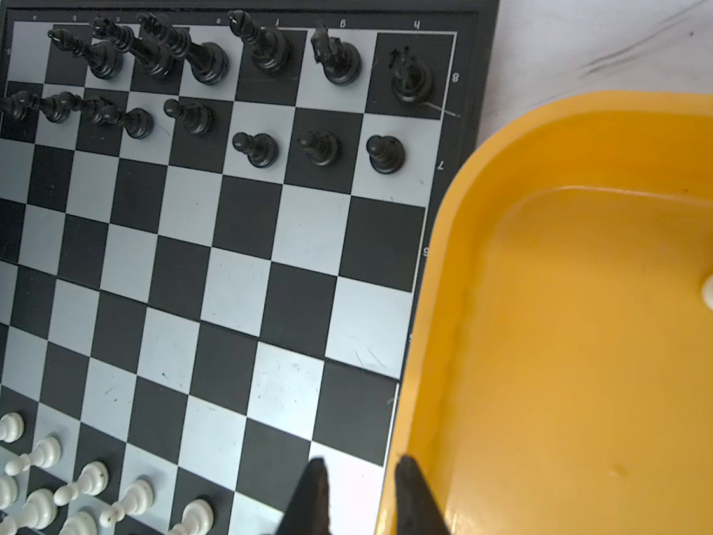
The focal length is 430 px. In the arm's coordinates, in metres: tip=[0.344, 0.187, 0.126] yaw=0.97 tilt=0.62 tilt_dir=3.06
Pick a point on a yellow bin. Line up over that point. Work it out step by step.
Yellow bin: at (622, 128)
Spot straight below the gripper: (400, 412)
Gap right in the picture ~ 0.069 m
Gap up in the picture ~ 0.084 m
Picture right, in the arm's axes = (cos(yaw), sin(yaw)) = (cos(0.97), sin(0.97)) = (0.565, 0.825)
Picture up, in the arm's axes = (-sin(yaw), cos(yaw)) = (-0.825, 0.565)
Move = gap right * picture right + gap up * picture up = 0.069 * (0.565, 0.825) + 0.084 * (-0.825, 0.565) = (-0.030, 0.104) m
Target = tip + move = (0.344, 0.187) + (-0.030, 0.104) = (0.314, 0.291) m
Length of the move = sqrt((-0.030)**2 + 0.104**2) = 0.108 m
Lined up already (within 0.02 m)? 0.108 >= 0.02, so no
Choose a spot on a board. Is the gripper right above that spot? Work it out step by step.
Board: at (186, 246)
Spot straight below the gripper: (400, 412)
Gap right in the picture ~ -0.125 m
Gap up in the picture ~ 0.055 m
Picture right, in the arm's axes = (cos(yaw), sin(yaw)) = (cos(0.97), sin(0.97)) = (0.565, 0.825)
Picture up, in the arm's axes = (-sin(yaw), cos(yaw)) = (-0.825, 0.565)
Move = gap right * picture right + gap up * picture up = -0.125 * (0.565, 0.825) + 0.055 * (-0.825, 0.565) = (-0.116, -0.072) m
Target = tip + move = (0.344, 0.187) + (-0.116, -0.072) = (0.228, 0.115) m
Length of the move = sqrt((-0.116)**2 + (-0.072)**2) = 0.137 m
Lined up (within 0.02 m)? 0.137 >= 0.02, so no
